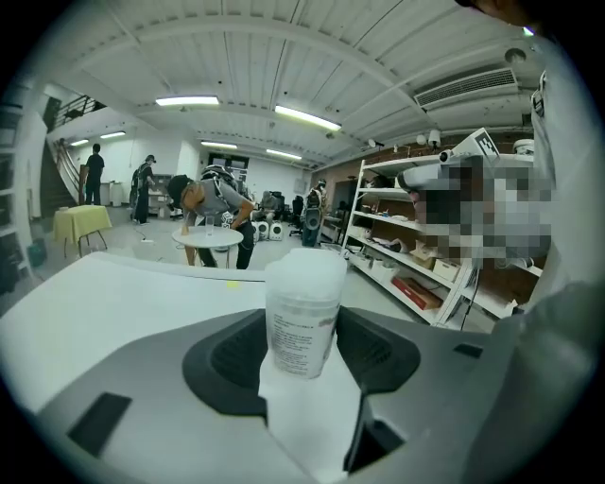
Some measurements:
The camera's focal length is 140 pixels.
**Is the spot at pixel (281, 127) farther from the camera than the spot at pixel (321, 122)? True or false?**
True

**From where this photo was taken, how far away is the spot at pixel (303, 177)? (Unit: metres)**
5.51

**Is the spot at pixel (270, 123) less than 7.6 m away from where the picture was taken? True or false?**
True

**Find the distance between the spot at pixel (303, 177) and the spot at pixel (281, 127). (Unit: metres)**
2.31

**What's the distance to the spot at pixel (184, 167) from the camera position? (Unit: metres)**
3.71

**Can you estimate how far the spot at pixel (338, 243) is from the spot at pixel (321, 122)? (Unit: metres)**
2.99

